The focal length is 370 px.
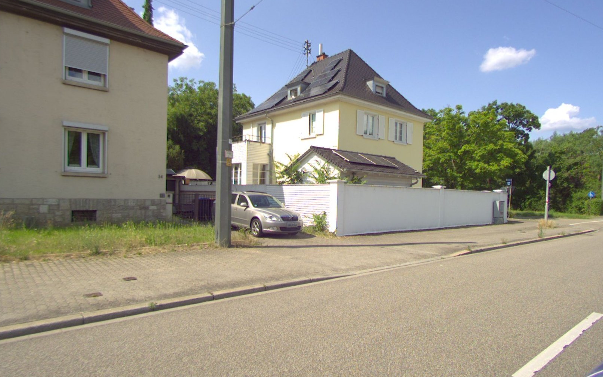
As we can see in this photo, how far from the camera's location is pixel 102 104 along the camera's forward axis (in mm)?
13374

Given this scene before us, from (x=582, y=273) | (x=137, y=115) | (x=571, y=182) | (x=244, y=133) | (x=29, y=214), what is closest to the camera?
(x=582, y=273)

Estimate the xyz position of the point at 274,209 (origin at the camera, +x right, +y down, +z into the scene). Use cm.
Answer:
(-94, 68, 1269)

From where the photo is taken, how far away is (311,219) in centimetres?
1476

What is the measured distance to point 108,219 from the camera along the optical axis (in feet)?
41.8

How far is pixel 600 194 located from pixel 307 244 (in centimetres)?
4836

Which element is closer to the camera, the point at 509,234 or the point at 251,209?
the point at 251,209

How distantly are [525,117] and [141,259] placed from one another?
172ft

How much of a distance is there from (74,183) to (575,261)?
50.3ft

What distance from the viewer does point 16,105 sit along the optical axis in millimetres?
11728

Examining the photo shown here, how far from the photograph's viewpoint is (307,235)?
1342cm

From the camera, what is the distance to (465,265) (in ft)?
28.7

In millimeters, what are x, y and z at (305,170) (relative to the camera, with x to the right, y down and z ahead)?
(191, -771, 16638)

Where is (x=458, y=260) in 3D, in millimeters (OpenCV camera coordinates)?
(3917, 1738, 9275)

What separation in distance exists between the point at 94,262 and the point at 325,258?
5.07 meters

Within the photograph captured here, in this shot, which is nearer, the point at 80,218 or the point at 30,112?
the point at 30,112

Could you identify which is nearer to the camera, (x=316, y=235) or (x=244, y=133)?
(x=316, y=235)

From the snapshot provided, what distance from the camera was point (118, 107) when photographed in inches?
542

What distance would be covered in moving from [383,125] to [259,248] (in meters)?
16.5

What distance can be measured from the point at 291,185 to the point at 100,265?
950 centimetres

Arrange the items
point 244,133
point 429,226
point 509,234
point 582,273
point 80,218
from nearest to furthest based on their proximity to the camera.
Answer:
point 582,273
point 80,218
point 509,234
point 429,226
point 244,133

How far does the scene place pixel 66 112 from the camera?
12640 millimetres

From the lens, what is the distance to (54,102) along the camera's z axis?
488 inches
